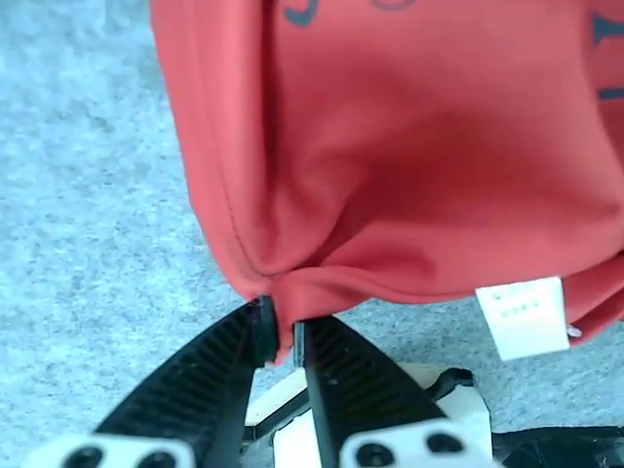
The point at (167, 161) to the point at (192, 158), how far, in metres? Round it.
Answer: 0.01 metres
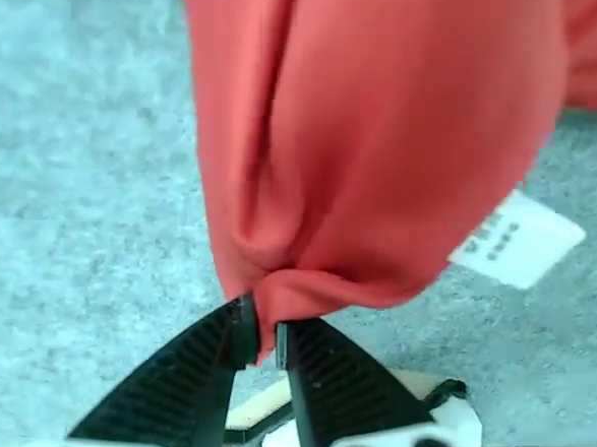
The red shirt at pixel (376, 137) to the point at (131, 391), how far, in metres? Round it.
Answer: 0.08 metres
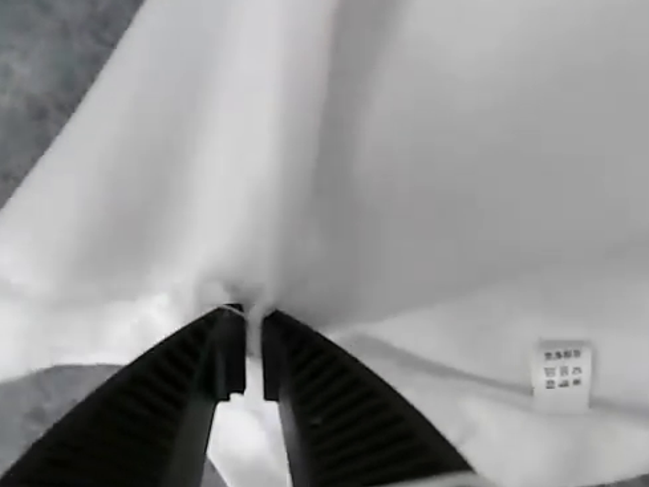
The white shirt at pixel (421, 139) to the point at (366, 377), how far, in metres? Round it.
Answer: 0.05 metres
